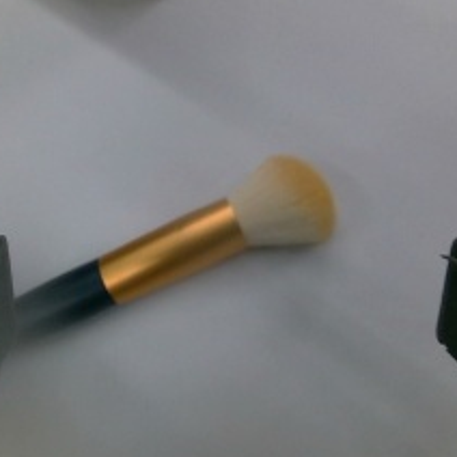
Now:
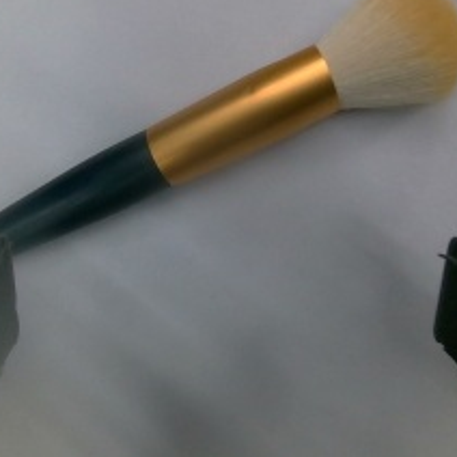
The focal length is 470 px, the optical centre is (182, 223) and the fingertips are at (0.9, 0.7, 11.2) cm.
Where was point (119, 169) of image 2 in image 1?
[75, 287]
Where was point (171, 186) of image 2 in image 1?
[116, 304]
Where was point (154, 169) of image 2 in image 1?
[102, 288]
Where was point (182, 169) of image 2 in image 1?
[125, 289]
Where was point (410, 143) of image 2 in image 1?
[307, 274]
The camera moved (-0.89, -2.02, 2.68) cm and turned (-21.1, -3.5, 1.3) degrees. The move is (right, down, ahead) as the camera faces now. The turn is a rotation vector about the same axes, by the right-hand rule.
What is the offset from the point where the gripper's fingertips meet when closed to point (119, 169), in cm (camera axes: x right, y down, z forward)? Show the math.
Same point in image 1: (75, 287)
Lens distortion: small
With the camera's turn undone = (75, 287) rotated by (21.1, 3.5, -1.3) degrees = (103, 114)
Disparity in y = 114 - 169 = -55 px
Pixels from centre = 114 - 223 = -109 px
Depth = (focal length * move down - pixels from centre * move ahead) / disparity = (470 * (-2.02) - (-109) * 2.68) / (-55) = (-949.4 - (-292.12)) / (-55) = -657.28 / (-55) = 12.0 cm
Right of the camera = (x - centre x) * depth / focal length = (119 - 182) * 12.0 / 470 = -1.6 cm
Down from the camera = (y - centre y) * depth / focal length = (169 - 223) * 12.0 / 470 = -1.4 cm
Offset = (right, down, depth) - fingertips = (-1.6, -1.4, 12.0) - (0.9, 0.7, 11.2) = (-2.5, -2.1, 0.8) cm
Would closing now pinch that exact spot? maybe
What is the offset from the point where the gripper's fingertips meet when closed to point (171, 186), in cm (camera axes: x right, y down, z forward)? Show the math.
Same point in image 1: (116, 304)
Lens distortion: small
With the camera's turn undone = (116, 304) rotated by (21.1, 3.5, -1.3) degrees = (145, 130)
Disparity in y = 130 - 186 = -56 px
Pixels from centre = 130 - 223 = -93 px
Depth = (focal length * move down - pixels from centre * move ahead) / disparity = (470 * (-2.02) - (-93) * 2.68) / (-56) = (-949.4 - (-249.24)) / (-56) = -700.16 / (-56) = 12.5 cm
Right of the camera = (x - centre x) * depth / focal length = (171 - 182) * 12.5 / 470 = -0.3 cm
Down from the camera = (y - centre y) * depth / focal length = (186 - 223) * 12.5 / 470 = -1.0 cm
Offset = (right, down, depth) - fingertips = (-0.3, -1.0, 12.5) - (0.9, 0.7, 11.2) = (-1.2, -1.7, 1.3) cm
Would closing now pinch that exact spot? no
